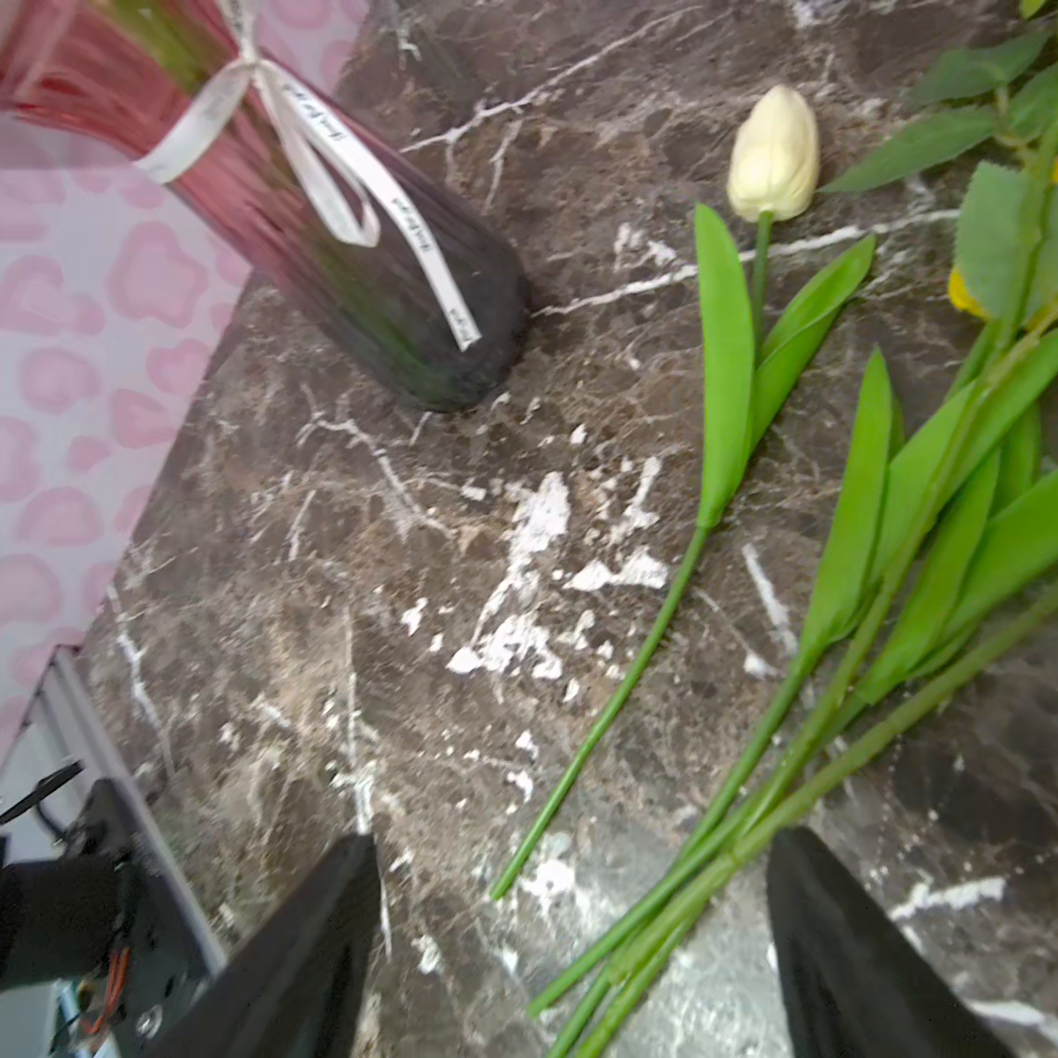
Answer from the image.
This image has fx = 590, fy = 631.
### Let's figure out how wide the flower located at column 776, row 148 is. Use a full sentence.
The flower located at column 776, row 148 is approximately 3.4 centimetres in width.

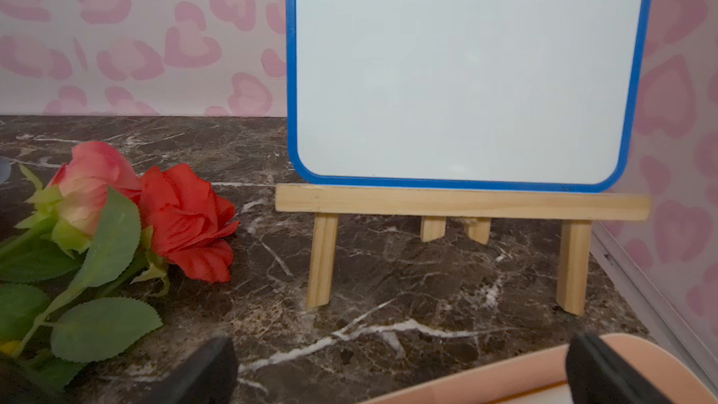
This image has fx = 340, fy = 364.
### Let's figure out how wide the slim leaf located at column 99, row 327 is. Use a full sentence.
The slim leaf located at column 99, row 327 is approximately 3.4 centimetres in width.

